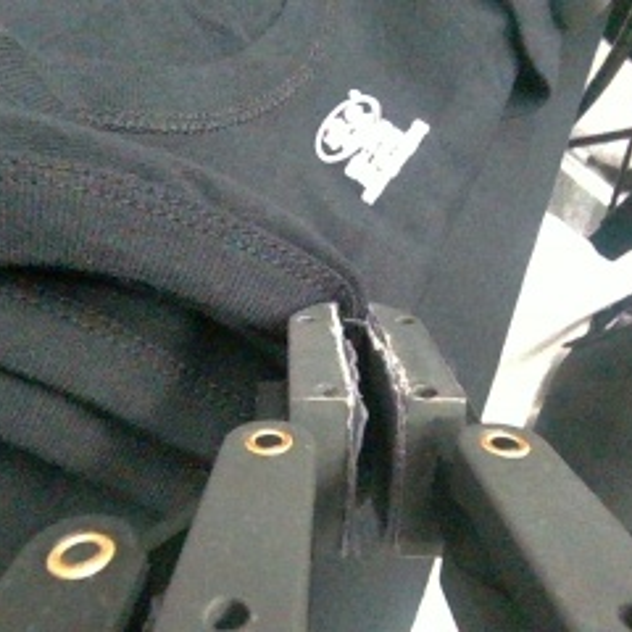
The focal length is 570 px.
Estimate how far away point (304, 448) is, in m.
0.068
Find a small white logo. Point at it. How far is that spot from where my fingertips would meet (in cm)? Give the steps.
Where the fingertips would meet: pixel (348, 354), depth ~ 11.4 cm
Small white logo: pixel (359, 138), depth ~ 15.1 cm
Forward = object depth - fingertip depth = 15.1 - 11.4 = 3.7 cm
Right of the fingertips ~ 0.6 cm
Down from the fingertips ~ -5.5 cm
Straight-line distance = sqrt(forward**2 + right**2 + down**2) = sqrt(3.7**2 + 0.6**2 + (-5.5)**2) = 6.7 cm
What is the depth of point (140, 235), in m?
0.089
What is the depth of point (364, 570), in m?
0.113
